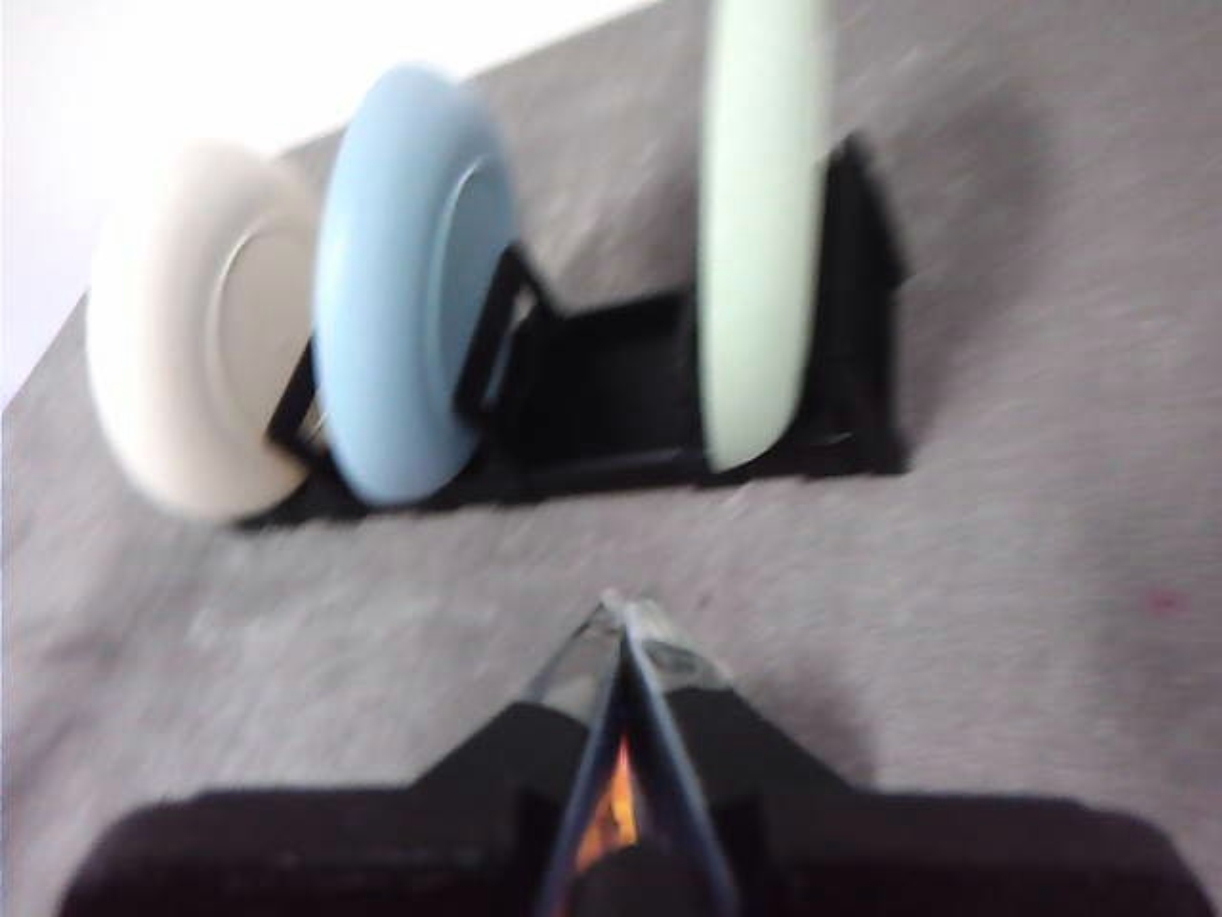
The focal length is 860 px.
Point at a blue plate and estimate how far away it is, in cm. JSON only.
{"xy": [417, 211], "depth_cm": 31.2}
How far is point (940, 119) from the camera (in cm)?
44.1
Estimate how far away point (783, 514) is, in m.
0.357
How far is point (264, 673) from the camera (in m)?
0.447
